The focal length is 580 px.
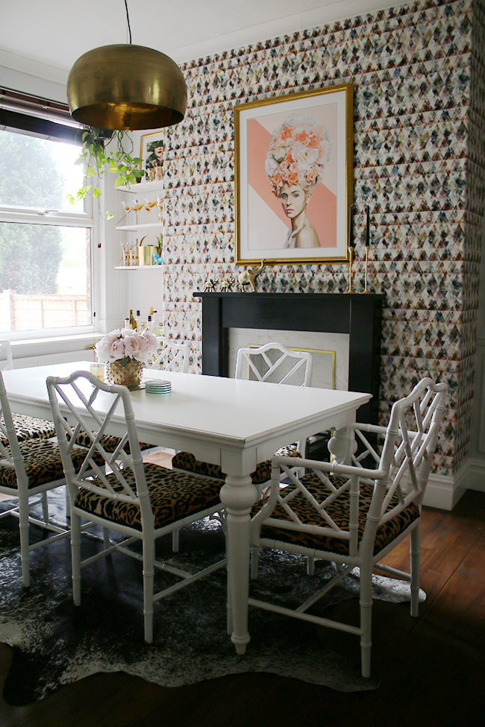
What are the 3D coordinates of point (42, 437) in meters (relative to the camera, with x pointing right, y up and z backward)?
(-1.06, -0.39, -3.07)

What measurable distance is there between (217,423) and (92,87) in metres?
1.18

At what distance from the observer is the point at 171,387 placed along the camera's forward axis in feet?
8.98

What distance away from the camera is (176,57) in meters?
4.20

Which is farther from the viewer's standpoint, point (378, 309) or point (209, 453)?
point (378, 309)

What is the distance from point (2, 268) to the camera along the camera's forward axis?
15.0 feet

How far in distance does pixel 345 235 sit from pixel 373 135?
0.60m

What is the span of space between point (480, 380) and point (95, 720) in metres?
2.87

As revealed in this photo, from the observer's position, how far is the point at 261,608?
2.16 metres

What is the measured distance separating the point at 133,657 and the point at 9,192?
3795 millimetres

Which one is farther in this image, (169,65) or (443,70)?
(443,70)

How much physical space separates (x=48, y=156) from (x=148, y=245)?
1.08 m

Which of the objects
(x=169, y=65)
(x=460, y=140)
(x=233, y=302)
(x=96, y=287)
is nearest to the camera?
(x=169, y=65)

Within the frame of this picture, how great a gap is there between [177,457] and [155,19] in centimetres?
276

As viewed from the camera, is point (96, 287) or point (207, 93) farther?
point (96, 287)

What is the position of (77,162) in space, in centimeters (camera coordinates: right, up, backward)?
(-109, 133, -384)

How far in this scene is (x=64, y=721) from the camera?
165 centimetres

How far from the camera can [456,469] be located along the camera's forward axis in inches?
133

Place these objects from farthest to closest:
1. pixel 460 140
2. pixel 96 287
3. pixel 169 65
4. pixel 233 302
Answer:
1. pixel 96 287
2. pixel 233 302
3. pixel 460 140
4. pixel 169 65

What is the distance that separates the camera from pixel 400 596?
7.64ft

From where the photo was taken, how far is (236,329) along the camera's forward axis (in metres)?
4.16

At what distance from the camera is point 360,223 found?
3.57 m

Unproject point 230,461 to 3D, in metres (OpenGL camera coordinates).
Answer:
(-0.04, -0.32, -1.88)
